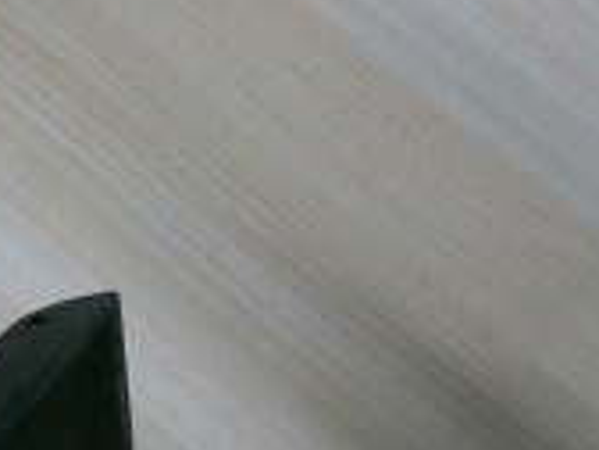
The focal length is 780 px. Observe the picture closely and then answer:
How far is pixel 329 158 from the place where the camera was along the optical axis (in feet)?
0.493

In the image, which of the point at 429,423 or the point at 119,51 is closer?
the point at 429,423

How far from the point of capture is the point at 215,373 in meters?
0.148

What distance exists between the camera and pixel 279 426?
0.473 ft

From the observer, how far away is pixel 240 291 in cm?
14.9

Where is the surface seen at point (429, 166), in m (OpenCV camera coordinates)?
(0.025, -0.011, 0.147)

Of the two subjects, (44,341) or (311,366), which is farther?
(311,366)

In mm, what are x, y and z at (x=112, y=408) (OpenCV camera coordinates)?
(-22, 22, 93)

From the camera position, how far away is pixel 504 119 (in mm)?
145

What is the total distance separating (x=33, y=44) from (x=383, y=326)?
91 millimetres

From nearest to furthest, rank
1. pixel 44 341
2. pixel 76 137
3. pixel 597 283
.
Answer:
1. pixel 44 341
2. pixel 597 283
3. pixel 76 137

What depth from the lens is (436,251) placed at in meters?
0.144

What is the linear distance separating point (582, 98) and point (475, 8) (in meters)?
0.027

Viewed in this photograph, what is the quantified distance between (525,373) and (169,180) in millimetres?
77

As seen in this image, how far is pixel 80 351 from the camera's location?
85 mm

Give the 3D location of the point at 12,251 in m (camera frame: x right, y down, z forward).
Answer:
(-0.056, 0.006, 0.158)

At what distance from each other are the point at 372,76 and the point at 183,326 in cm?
6.0

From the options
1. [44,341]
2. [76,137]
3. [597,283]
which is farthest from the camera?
[76,137]

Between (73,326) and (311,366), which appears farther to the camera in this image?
(311,366)

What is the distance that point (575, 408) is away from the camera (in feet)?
0.445

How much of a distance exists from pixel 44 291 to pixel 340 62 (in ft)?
0.240

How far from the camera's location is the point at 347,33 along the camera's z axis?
6.03 inches
